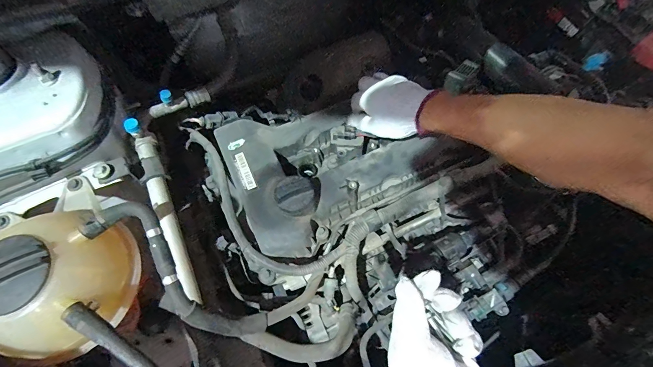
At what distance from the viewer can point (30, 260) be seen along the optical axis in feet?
1.012

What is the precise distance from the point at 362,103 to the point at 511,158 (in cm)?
21.9

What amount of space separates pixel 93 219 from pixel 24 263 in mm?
65

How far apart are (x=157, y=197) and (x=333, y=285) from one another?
279 millimetres

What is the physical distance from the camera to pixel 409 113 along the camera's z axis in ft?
1.566

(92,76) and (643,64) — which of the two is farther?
(643,64)

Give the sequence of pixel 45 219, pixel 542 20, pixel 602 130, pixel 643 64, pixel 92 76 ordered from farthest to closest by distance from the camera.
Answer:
1. pixel 542 20
2. pixel 643 64
3. pixel 92 76
4. pixel 45 219
5. pixel 602 130

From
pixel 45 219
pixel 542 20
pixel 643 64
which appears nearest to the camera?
pixel 45 219

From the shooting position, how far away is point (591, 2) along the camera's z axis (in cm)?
55.3

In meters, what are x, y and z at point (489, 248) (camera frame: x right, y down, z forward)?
(0.280, 0.111, 0.566)

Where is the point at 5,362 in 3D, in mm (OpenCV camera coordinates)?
(-326, 182, 335)

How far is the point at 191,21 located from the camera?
611 mm

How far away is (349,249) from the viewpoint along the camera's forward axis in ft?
1.483

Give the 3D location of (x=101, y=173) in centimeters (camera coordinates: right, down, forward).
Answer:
(-28.6, -1.3, 42.0)

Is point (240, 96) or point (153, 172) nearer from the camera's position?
point (153, 172)

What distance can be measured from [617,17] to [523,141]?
400 millimetres

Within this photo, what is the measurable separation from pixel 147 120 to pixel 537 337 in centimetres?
76.0

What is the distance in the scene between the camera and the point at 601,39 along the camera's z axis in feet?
1.866

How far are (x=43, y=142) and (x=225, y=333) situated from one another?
31.0 cm

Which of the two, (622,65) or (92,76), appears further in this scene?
(622,65)

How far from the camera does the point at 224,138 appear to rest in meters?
0.529

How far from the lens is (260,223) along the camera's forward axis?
0.457 meters

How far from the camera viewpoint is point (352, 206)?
1.693 feet
